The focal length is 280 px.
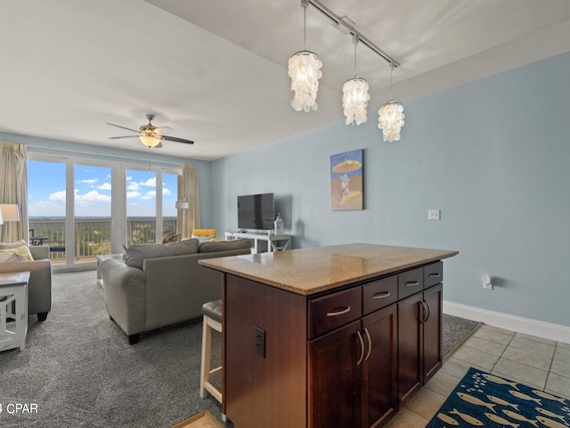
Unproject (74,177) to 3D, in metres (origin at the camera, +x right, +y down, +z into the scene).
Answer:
(-4.24, -0.73, 5.63)

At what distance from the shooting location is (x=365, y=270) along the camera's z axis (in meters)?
1.27

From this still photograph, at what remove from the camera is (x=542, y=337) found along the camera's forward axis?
2.52 meters

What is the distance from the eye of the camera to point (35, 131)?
478 cm

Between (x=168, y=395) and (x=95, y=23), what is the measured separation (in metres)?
2.64

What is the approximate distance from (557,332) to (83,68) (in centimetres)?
500

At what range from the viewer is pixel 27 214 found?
5.04m

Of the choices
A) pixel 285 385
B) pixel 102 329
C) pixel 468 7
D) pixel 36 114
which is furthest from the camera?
pixel 36 114

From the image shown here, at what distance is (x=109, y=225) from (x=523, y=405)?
6873mm

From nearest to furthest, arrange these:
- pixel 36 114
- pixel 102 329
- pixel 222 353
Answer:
pixel 222 353 < pixel 102 329 < pixel 36 114

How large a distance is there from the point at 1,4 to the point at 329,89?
8.95 ft

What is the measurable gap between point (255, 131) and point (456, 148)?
3.08 m

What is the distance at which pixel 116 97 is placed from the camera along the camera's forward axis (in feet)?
11.0

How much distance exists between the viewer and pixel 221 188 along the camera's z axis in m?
7.05

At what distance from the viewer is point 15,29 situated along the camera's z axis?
7.00ft

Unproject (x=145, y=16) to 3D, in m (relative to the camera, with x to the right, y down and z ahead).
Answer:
(-1.00, -1.42, 2.00)

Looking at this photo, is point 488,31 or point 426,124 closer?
point 488,31

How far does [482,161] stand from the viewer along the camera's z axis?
2879 millimetres

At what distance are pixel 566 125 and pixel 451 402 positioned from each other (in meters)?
2.50

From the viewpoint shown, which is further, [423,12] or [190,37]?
[190,37]

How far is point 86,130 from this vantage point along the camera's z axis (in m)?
4.67

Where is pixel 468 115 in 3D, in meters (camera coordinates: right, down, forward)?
(1.97, -1.05, 2.98)
